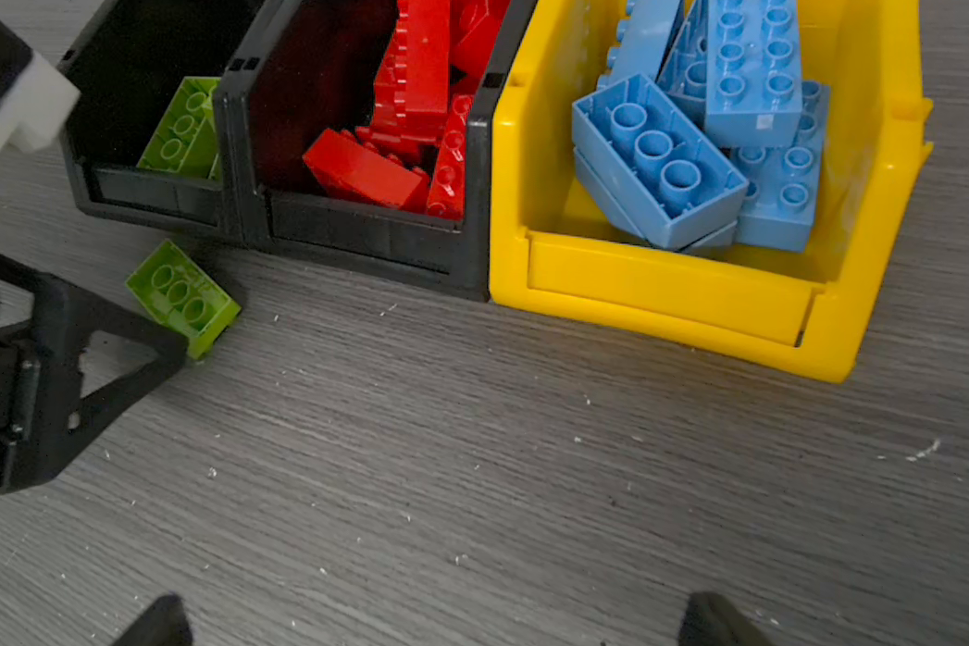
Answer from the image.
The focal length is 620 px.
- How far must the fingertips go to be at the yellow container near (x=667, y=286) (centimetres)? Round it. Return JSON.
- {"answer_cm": 14}
